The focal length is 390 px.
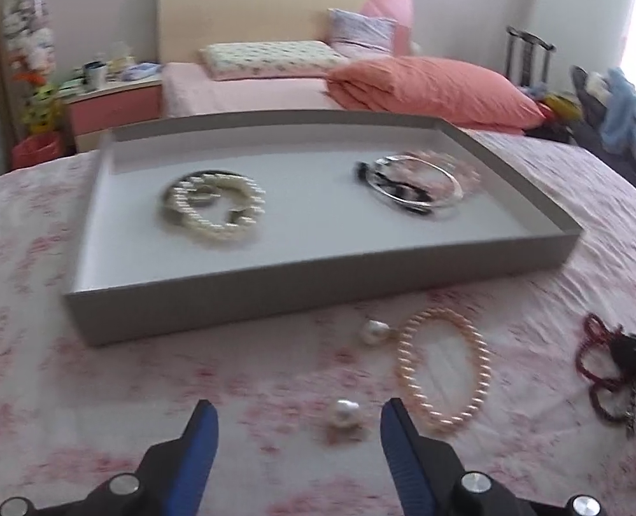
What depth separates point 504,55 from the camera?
265.0 centimetres

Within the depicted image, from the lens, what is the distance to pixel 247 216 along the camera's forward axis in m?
0.24

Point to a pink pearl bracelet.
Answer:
(441, 369)

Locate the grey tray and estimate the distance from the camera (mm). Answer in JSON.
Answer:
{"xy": [315, 287], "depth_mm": 184}

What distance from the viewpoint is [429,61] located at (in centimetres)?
130.7

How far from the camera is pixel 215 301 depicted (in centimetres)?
16.7

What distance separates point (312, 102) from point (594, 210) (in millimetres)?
1240

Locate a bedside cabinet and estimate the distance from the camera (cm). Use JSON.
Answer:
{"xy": [113, 106], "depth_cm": 156.7}

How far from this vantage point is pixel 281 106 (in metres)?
1.36

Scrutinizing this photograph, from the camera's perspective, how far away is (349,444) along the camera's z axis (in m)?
0.14

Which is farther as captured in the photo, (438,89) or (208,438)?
(438,89)

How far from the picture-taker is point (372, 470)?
0.13m

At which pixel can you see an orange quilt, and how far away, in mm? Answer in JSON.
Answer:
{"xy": [429, 87], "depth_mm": 1161}

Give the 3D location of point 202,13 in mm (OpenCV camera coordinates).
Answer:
(-571, -1309, 1697)

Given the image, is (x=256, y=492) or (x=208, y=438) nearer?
(x=208, y=438)

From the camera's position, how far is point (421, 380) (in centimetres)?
17.1

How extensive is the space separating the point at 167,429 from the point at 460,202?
27.4cm

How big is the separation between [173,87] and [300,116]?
1454mm

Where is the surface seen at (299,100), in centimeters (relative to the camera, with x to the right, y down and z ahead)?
(-6.6, -61.8, 143.9)

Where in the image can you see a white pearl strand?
(212, 204)

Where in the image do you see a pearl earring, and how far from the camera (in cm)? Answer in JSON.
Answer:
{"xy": [344, 413], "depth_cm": 14.5}

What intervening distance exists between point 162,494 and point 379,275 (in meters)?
0.15

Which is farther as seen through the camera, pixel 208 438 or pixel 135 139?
pixel 135 139
